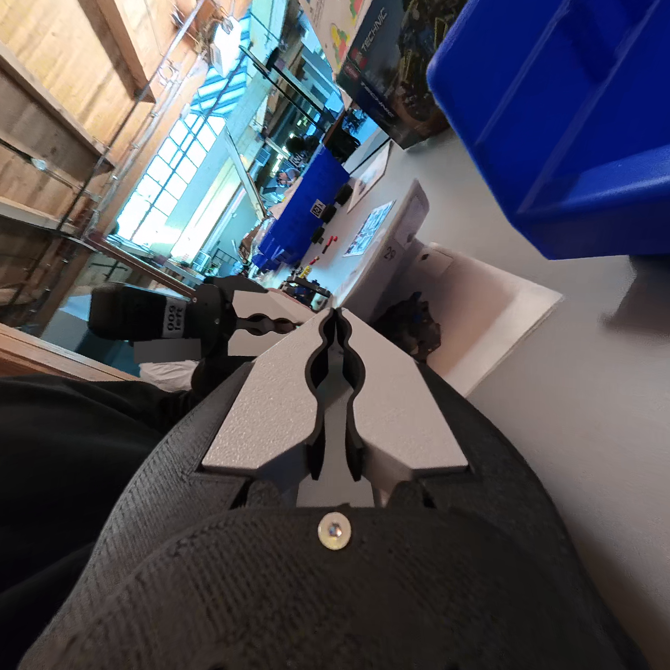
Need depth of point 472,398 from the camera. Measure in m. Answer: Roughly 0.134 metres from the viewpoint.
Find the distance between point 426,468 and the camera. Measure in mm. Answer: Estimated at 64 millimetres.
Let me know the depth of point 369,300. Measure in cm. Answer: 18.7 centimetres from the camera.
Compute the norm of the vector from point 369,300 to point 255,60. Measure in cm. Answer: roughly 397.7 centimetres
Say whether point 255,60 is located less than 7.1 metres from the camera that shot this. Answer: yes
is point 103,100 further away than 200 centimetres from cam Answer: yes
